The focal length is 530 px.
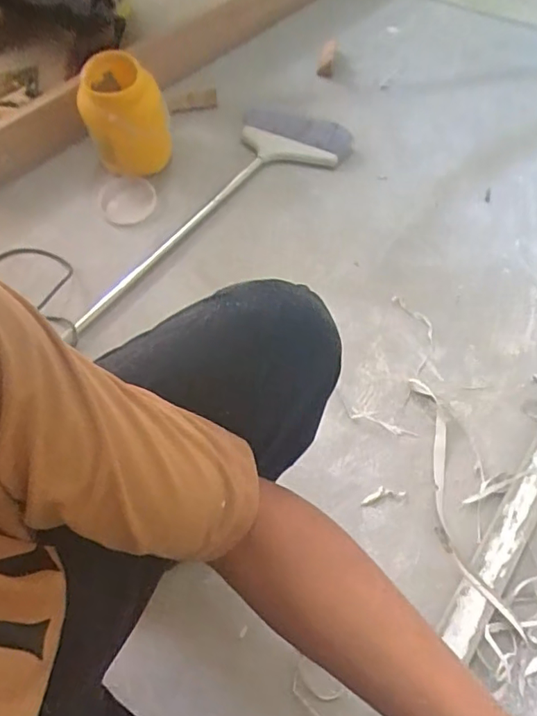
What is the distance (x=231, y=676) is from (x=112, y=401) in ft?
1.887

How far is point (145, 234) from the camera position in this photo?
104.7cm

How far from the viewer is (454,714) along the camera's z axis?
0.316 metres

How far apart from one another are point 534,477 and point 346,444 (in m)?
0.286

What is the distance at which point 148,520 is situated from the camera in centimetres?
32.8

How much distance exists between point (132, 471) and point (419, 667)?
0.714 ft

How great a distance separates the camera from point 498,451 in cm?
83.9

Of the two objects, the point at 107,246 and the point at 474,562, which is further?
the point at 107,246

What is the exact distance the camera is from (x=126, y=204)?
1.145m

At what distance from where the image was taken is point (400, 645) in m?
0.339

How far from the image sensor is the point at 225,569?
1.341ft

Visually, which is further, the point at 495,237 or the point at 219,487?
the point at 495,237

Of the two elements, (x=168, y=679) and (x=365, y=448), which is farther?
(x=365, y=448)

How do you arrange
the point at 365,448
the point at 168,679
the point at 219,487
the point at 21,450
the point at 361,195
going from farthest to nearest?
the point at 361,195 → the point at 365,448 → the point at 168,679 → the point at 219,487 → the point at 21,450

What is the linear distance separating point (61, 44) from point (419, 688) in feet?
4.899

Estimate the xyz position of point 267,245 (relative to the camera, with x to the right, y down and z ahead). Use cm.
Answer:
(-0.2, -21.8, 102.2)

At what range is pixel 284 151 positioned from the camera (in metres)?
1.129

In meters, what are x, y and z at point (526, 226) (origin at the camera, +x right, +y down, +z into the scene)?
(0.500, -0.256, 1.022)

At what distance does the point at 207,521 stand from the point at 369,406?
1.932ft

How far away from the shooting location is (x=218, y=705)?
707 millimetres

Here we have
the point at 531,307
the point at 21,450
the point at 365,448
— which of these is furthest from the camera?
the point at 531,307

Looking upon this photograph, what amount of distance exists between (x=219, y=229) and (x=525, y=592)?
2.631ft

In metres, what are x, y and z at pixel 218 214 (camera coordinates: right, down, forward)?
(-0.101, -0.288, 1.062)
